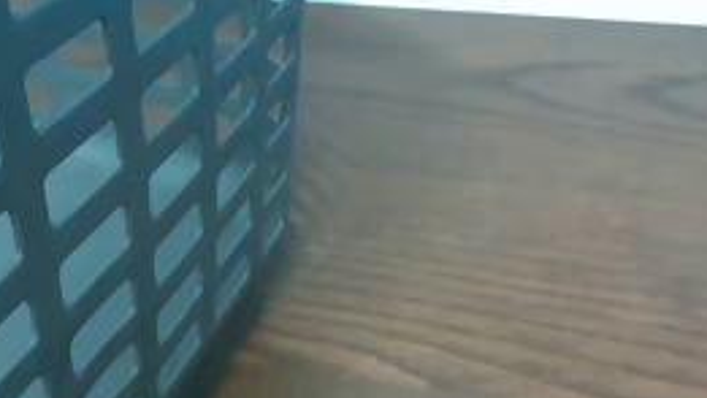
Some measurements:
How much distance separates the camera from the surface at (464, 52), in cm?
about 55.5 centimeters

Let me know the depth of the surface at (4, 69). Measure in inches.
about 5.7 inches

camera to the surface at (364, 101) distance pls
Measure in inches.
about 19.8 inches

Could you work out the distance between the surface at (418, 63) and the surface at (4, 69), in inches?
about 16.2 inches

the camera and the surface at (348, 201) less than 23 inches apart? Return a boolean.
true

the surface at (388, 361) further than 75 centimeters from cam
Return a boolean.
false

